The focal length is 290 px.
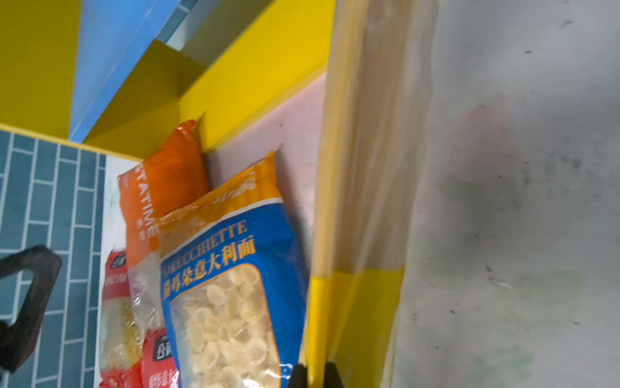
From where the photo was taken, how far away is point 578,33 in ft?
0.55

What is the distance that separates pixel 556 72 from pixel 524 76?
0.01m

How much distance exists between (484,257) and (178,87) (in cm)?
47.0

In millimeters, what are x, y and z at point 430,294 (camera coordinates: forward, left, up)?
(195, -83, -65)

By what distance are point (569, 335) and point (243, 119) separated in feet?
1.10

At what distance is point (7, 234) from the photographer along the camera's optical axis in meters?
0.60

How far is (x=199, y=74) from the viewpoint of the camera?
43.8 cm

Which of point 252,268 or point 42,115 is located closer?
point 252,268

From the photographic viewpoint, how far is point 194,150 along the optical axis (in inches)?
15.25

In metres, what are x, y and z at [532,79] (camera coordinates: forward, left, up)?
(0.179, -0.134, 0.064)

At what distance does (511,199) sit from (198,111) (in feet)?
1.28

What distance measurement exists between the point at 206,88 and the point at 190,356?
32.2 centimetres

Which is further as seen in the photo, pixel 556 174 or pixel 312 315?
pixel 556 174

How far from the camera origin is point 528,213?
16.9cm

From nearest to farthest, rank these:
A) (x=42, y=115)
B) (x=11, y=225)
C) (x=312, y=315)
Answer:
(x=312, y=315) → (x=42, y=115) → (x=11, y=225)

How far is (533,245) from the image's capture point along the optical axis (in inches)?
6.49

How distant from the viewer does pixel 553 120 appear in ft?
0.56

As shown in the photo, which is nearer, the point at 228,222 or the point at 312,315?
the point at 312,315

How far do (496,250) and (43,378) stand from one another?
2.762 feet

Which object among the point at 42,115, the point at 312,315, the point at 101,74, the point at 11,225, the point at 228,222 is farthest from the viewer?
the point at 11,225

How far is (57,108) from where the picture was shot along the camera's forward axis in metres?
0.34

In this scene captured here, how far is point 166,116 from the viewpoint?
43.6 centimetres

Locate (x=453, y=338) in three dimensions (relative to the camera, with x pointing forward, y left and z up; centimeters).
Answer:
(18.2, -9.2, -8.8)
